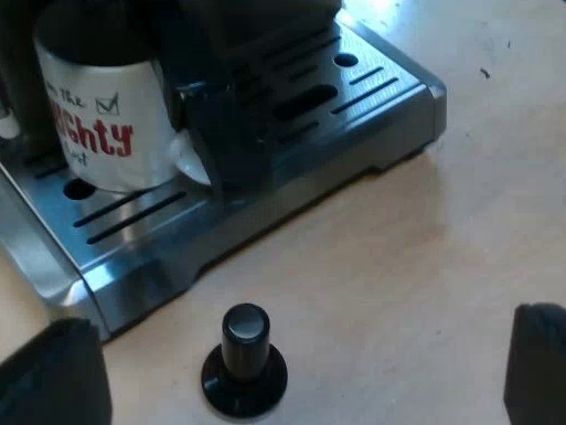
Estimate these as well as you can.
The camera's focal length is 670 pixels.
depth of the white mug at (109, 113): 35.3 cm.
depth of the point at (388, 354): 40.9 cm.
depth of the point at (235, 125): 25.1 cm.
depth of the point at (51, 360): 9.8 cm.
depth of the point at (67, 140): 38.3 cm.
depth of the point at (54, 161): 41.6 cm.
